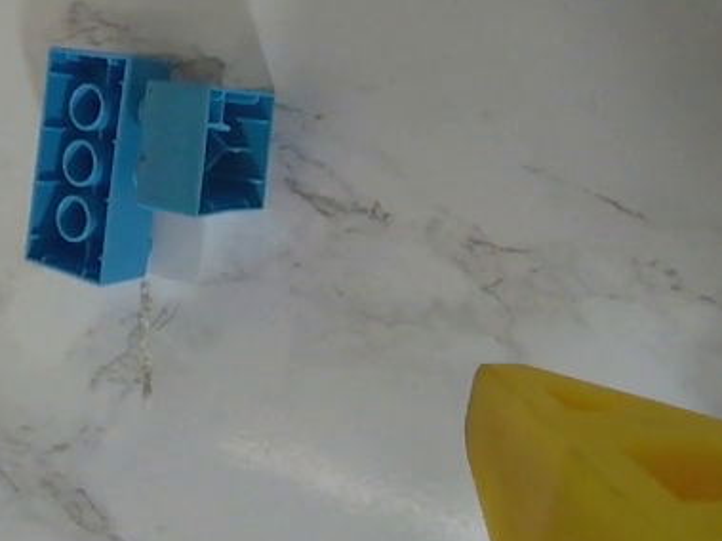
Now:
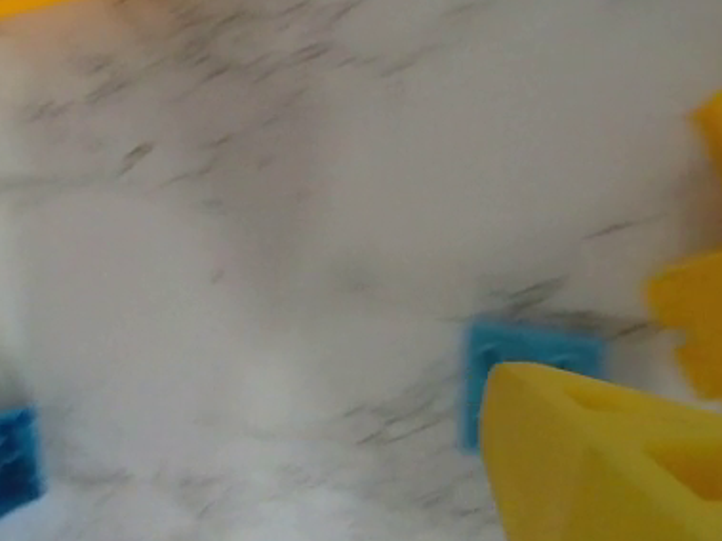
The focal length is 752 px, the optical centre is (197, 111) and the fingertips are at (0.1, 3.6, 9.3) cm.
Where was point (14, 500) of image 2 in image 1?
[231, 201]
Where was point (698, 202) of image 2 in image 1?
out of view
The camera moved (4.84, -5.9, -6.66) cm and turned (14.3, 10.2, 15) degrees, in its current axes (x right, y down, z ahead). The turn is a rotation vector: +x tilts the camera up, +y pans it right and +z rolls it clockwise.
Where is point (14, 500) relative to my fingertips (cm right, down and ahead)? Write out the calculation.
Match in image 1: (231, 201)
Lens distortion: small
With the camera's turn undone = (231, 201) rotated by (-14.3, -10.2, -15) degrees = (145, 406)
Disparity in x = 145 − 14 = 131 px
Pixels from centre = 145 − 197 = -52 px
Depth = (focal length × move right − pixels from centre × move ahead) ÷ disparity = (752 × 4.84 − (-52) × (-6.66)) ÷ 131 = (3639.68 − 346.32) ÷ 131 = 3293.36 ÷ 131 = 25.1 cm
Right of the camera = (x − centre x) × depth ÷ focal length = (14 − 197) × 25.1 ÷ 752 = -6.1 cm
Down from the camera = (y − centre y) × depth ÷ focal length = (500 − 111) × 25.1 ÷ 752 = 13.0 cm
Offset = (right, down, depth) − fingertips = (-6.1, 13.0, 25.1) − (0.1, 3.6, 9.3) = (-6.2, 9.4, 15.8) cm
Between the fingers? no
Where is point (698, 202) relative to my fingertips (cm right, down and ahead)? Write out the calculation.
Match in image 1: out of view, so can't triangulate
Depth ≈ 18.6 cm
Right of the camera = (x − centre x) × depth ÷ focal length = (698 − 197) × 18.6 ÷ 752 = 12.4 cm
Down from the camera = (y − centre y) × depth ÷ focal length = (202 − 111) × 18.6 ÷ 752 = 2.3 cm
Offset = (right, down, depth) − fingertips = (12.4, 2.3, 18.6) − (0.1, 3.6, 9.3) = (12.3, -1.3, 9.3) cm
Between the fingers? no
